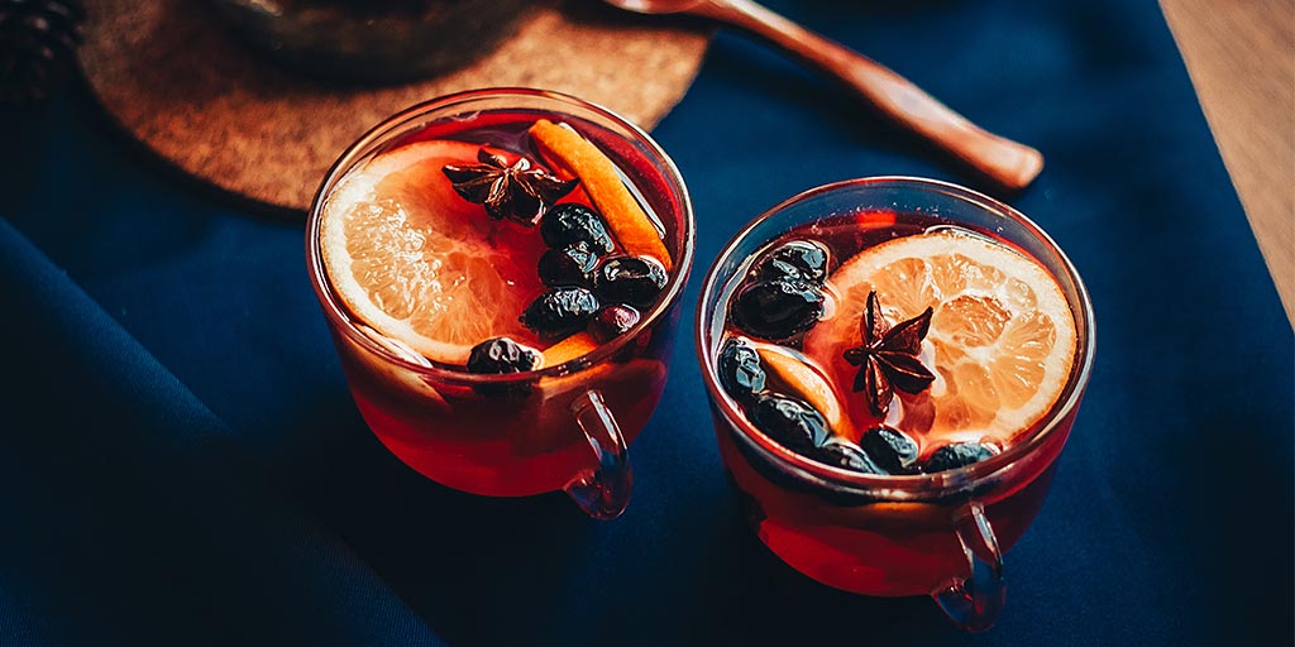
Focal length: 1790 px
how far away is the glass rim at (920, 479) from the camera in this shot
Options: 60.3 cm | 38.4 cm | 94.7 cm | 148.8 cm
38.4 cm
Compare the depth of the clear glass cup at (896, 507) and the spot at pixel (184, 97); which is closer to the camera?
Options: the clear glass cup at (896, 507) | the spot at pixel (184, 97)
the clear glass cup at (896, 507)
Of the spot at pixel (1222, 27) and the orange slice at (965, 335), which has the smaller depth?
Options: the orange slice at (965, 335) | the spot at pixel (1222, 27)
the orange slice at (965, 335)
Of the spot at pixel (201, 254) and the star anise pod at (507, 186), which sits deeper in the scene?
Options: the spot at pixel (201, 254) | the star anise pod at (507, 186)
the spot at pixel (201, 254)
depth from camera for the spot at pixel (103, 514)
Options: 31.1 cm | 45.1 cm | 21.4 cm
45.1 cm
